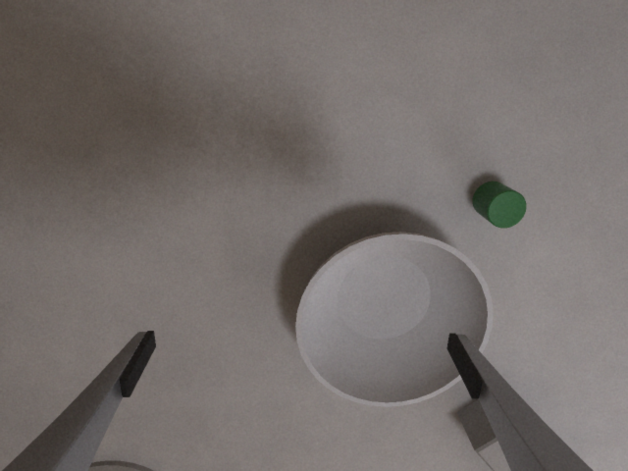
Measured from the camera, is the cylinder at pixel (499, 204) farther than the bowl at pixel (392, 318)?
Answer: no
Depth of pixel (158, 262) from the viewer (centimetres)? Leave out the unit.
Answer: 25.9
How far is it from the bowl at pixel (392, 318) over to pixel (603, 372) (centimetres)? Leave out the unit.
Answer: 15.3
quick check: pixel (193, 114) or pixel (299, 420) closer to cam?
Answer: pixel (193, 114)
Distance from camera: which is greater, pixel (352, 208) or pixel (603, 372)?
Answer: pixel (603, 372)
i need the depth for pixel (287, 176)
Report lengths in centimetres. Leave out the unit.
Answer: 24.3
How far is the cylinder at pixel (499, 204) to pixel (287, 176) (centimetres)? Leave out the unit.
Answer: 11.4
